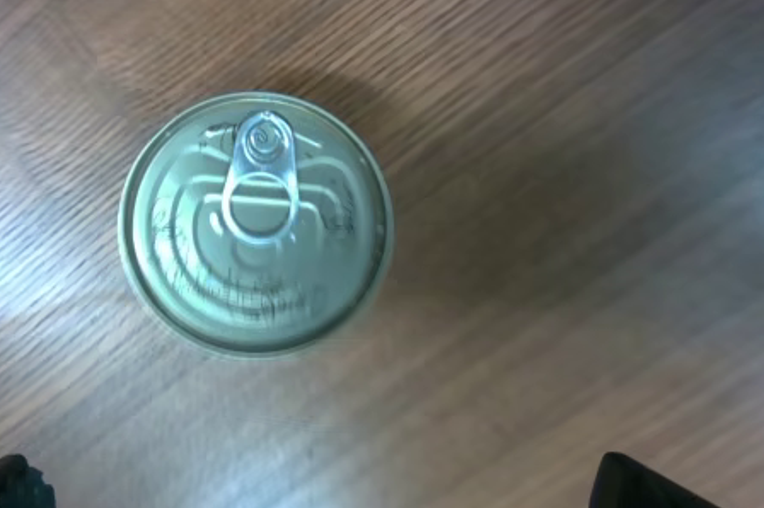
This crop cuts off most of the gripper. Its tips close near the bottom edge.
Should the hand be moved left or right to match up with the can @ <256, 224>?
Left, I think.

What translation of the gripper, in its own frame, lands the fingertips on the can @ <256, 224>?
Go 1.6 cm to the left, 2.0 cm up and 7.5 cm forward.

